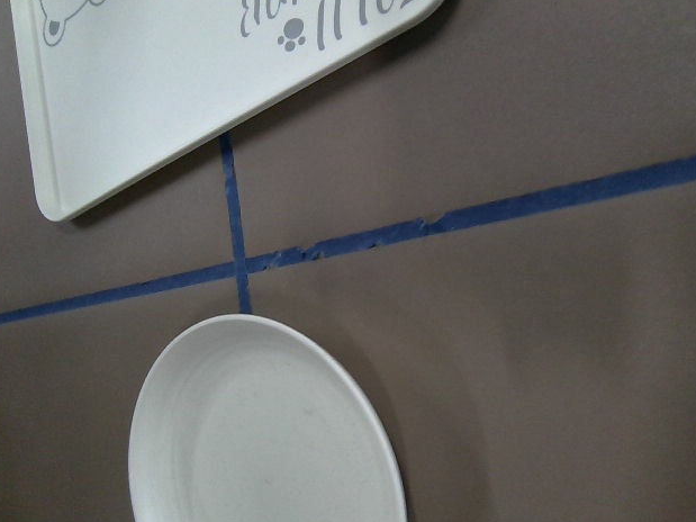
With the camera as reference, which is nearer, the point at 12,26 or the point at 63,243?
the point at 63,243

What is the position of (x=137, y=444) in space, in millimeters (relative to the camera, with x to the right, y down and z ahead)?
(-138, 121, 340)

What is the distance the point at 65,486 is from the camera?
0.427 m

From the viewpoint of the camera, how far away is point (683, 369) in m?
0.206

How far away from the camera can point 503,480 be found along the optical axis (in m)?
0.242

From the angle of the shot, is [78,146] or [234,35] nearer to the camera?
[234,35]

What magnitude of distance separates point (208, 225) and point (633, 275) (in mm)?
247

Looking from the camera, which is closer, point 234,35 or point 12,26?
point 234,35

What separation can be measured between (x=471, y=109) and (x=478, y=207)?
4.7cm

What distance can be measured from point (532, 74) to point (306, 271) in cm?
15.5

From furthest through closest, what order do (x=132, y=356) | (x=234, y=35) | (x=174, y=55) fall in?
(x=132, y=356), (x=174, y=55), (x=234, y=35)

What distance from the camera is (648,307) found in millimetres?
212

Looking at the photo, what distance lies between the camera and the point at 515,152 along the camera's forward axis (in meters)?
0.239

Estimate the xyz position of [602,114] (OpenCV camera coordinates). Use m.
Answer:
(0.108, -0.062, 0.221)

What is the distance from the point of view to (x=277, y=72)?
12.10 inches

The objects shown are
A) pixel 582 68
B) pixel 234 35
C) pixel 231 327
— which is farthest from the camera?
pixel 234 35

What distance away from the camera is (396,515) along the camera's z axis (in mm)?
258

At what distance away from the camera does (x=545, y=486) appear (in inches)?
9.13

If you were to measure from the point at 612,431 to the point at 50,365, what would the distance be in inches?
16.68

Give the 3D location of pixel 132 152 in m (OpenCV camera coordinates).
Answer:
(-0.158, -0.080, 0.380)

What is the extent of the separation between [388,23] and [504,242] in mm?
126

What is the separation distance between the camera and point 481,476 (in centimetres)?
24.7

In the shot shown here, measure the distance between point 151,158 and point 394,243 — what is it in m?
0.200
